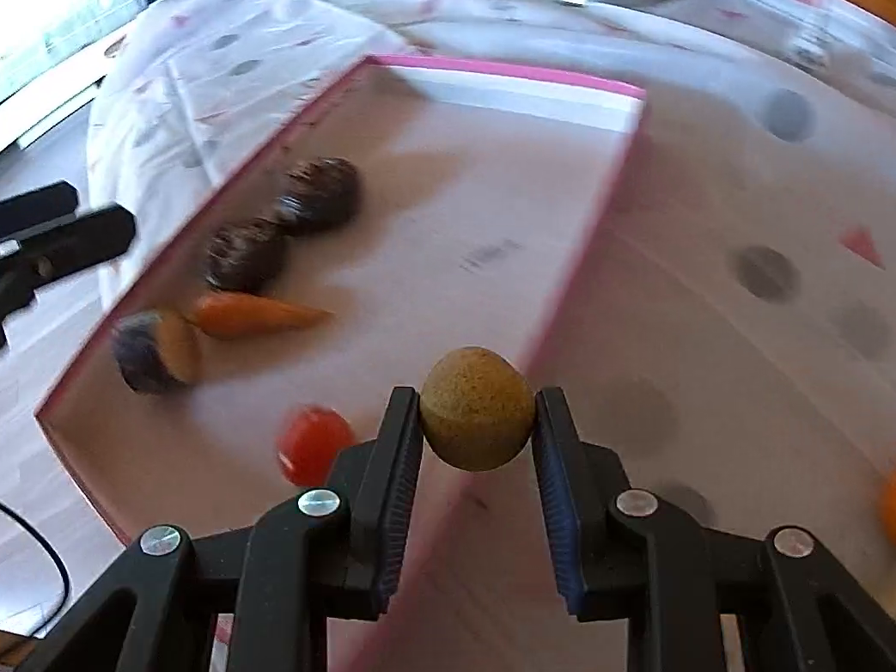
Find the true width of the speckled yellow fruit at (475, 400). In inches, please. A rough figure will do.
1 inch
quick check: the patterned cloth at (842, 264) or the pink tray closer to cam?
The patterned cloth
